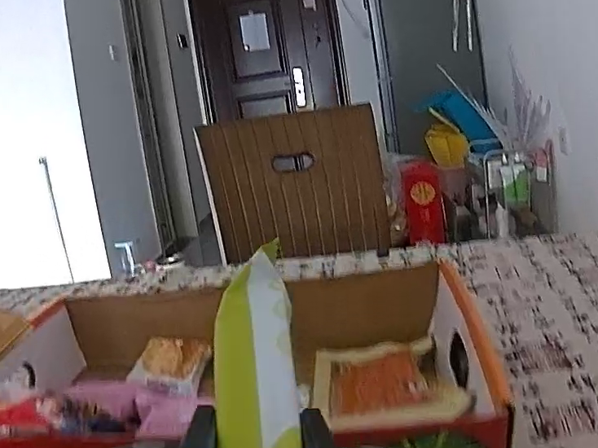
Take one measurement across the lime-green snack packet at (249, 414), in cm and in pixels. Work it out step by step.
Physical span: about 1.6 cm
Endpoints: (215, 414), (299, 416)
Span in pixels = sqrt((299 - 215)^2 + (416 - 414)^2) = 84 px
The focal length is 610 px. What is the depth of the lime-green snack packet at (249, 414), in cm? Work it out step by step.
Depth = focal length * physical span / span in pixels = 610 * 1.6 / 84 = 11.6 cm
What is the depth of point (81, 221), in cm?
295.3
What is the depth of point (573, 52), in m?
1.536
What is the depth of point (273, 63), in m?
4.692
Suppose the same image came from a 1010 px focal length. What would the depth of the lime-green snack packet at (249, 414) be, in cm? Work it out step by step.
Depth = focal length * physical span / span in pixels = 1010 * 1.6 / 84 = 19.2 cm
